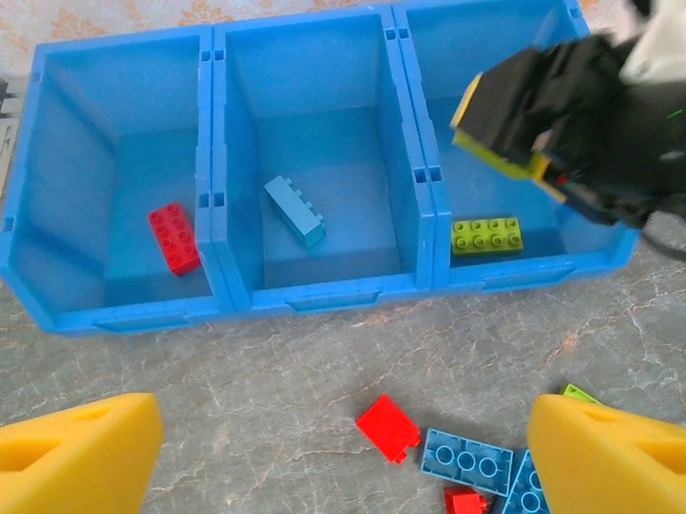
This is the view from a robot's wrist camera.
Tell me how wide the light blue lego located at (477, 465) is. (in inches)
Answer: ~1.2 in
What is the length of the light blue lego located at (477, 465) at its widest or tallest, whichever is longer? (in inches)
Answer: ~2.5 in
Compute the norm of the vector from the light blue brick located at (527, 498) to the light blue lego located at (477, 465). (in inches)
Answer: ~1.6 in
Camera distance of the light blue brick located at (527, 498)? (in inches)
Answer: ~11.9 in
